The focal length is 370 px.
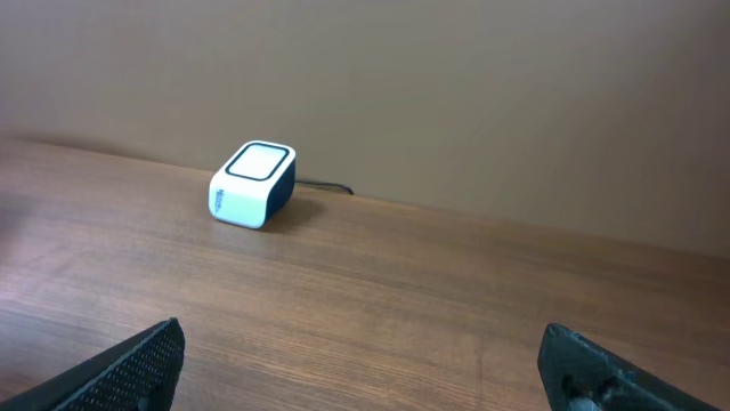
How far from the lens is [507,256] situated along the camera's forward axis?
51.3 cm

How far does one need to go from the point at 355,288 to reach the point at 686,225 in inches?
21.21

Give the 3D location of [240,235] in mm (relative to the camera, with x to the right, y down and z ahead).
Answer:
(-161, 42, 491)

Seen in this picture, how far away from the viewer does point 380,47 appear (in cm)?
54.5

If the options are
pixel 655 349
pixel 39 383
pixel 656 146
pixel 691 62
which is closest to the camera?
pixel 39 383

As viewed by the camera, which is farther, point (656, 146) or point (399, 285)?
point (656, 146)

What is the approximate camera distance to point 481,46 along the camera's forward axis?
518 mm

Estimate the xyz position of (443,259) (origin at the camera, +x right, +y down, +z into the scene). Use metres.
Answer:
(0.107, 0.073, 0.489)

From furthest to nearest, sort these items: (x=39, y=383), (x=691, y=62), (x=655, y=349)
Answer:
(x=691, y=62) → (x=655, y=349) → (x=39, y=383)

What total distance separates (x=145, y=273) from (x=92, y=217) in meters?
0.17

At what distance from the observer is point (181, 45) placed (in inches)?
23.67

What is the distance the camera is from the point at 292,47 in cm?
56.9

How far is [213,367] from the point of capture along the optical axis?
0.30 metres

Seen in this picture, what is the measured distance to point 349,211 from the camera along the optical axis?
23.15 inches

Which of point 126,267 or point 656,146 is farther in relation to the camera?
point 656,146

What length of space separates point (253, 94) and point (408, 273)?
39.2cm

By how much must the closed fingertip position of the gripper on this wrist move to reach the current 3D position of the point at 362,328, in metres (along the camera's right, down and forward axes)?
(0.001, 0.085, 0.264)

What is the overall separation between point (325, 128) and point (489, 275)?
13.52 inches

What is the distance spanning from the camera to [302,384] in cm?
29.5

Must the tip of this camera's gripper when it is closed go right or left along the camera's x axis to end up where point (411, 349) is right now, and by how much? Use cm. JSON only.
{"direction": "right", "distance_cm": 4.6}

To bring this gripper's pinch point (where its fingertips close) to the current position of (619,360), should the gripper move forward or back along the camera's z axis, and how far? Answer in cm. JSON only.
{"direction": "back", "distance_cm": 2.3}

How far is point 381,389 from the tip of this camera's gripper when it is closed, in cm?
23.5

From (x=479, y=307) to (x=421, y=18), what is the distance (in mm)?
393

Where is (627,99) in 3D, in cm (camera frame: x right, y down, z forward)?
(37.2, -14.6, 51.2)

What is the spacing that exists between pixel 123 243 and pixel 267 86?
318mm

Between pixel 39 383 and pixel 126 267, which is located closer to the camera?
pixel 39 383

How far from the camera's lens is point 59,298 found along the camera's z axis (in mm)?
352
